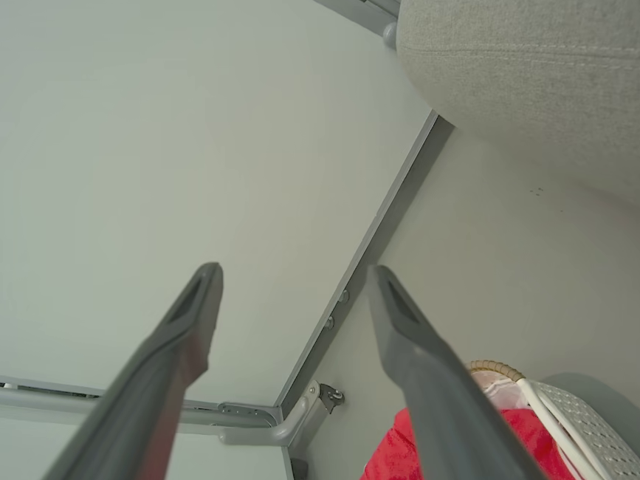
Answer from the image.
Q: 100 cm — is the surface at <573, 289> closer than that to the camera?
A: Yes
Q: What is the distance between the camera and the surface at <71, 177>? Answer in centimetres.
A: About 64 cm
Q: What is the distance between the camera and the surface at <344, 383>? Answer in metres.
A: About 0.92 m
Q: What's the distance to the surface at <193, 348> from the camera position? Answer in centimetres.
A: About 8 cm
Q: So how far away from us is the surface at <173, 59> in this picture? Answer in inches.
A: About 24 in
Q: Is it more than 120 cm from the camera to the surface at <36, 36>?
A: No
